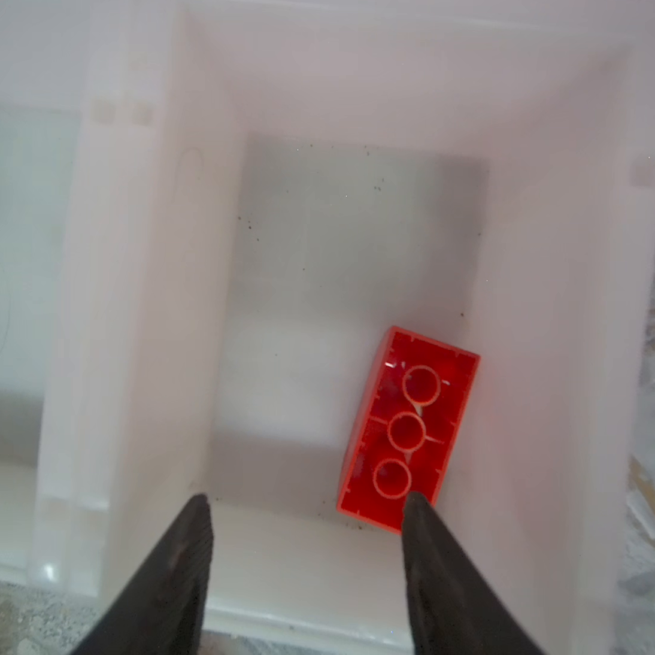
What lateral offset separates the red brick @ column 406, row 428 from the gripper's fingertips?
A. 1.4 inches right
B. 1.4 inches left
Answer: A
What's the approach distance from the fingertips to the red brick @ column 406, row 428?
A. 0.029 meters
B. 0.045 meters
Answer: B
